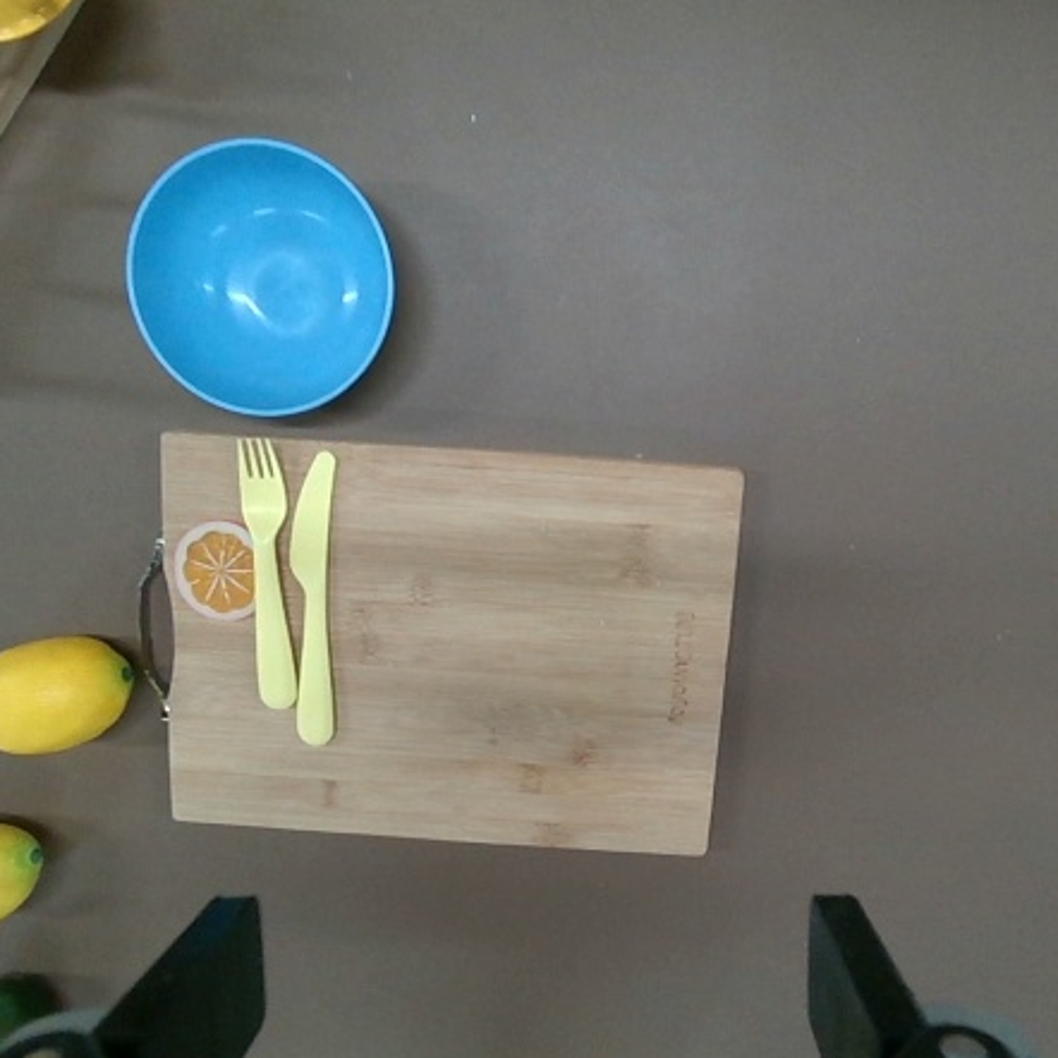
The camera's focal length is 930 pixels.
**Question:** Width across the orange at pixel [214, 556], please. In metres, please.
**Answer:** 0.045 m

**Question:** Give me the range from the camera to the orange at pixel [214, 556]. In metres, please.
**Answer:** 0.528 m

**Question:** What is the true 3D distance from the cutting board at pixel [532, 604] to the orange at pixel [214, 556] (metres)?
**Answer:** 0.184 m

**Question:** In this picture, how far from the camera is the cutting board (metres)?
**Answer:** 0.537 m

